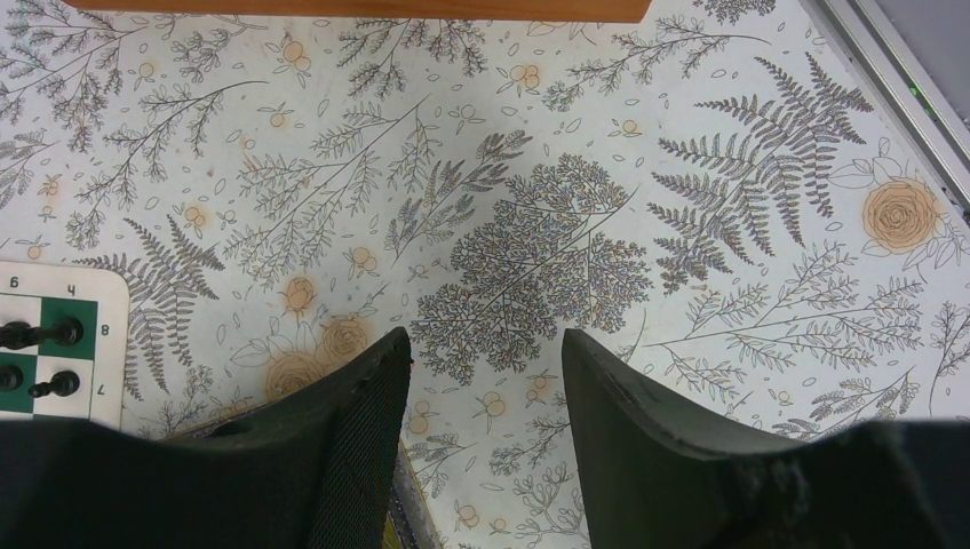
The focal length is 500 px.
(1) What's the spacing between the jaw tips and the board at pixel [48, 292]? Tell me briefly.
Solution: 318 millimeters, roughly.
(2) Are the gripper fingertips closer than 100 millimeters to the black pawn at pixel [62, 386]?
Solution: no
